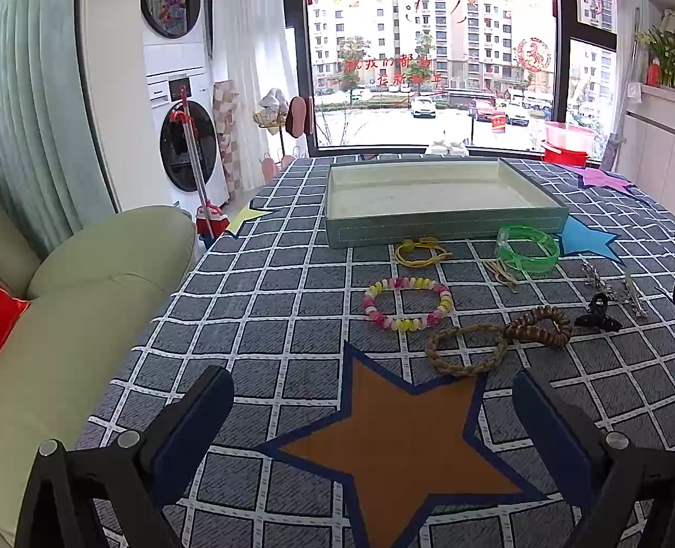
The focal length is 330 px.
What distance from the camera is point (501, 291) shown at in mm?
269

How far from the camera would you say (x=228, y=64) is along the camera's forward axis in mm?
1756

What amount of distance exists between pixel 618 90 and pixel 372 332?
247.5 centimetres

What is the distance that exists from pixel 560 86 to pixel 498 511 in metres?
2.452

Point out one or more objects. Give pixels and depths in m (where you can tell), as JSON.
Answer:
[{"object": "yellow hair tie", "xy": [422, 252]}, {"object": "shallow grey-green tray", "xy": [443, 231], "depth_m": 0.342}, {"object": "brown coiled bracelet", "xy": [541, 327]}, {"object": "green sofa", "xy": [71, 314]}, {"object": "pastel bead bracelet", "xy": [408, 304]}, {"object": "green bangle", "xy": [527, 249]}]

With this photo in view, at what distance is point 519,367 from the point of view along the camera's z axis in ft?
0.658

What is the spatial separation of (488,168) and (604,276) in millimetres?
291

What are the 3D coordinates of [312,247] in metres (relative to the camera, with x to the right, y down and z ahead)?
(-0.028, -0.029, 0.365)

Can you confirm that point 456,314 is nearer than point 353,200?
Yes

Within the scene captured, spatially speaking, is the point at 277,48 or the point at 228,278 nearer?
the point at 228,278

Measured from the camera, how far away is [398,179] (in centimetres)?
50.6

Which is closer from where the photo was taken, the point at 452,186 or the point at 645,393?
the point at 645,393

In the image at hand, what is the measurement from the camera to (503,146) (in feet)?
6.525

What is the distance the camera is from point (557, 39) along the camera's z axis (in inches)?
56.28

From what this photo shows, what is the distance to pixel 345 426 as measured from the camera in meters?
0.185

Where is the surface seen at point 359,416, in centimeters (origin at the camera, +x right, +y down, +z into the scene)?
(1.2, 8.7, 19.0)

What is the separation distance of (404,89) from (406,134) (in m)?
0.327

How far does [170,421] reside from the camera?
0.075 metres
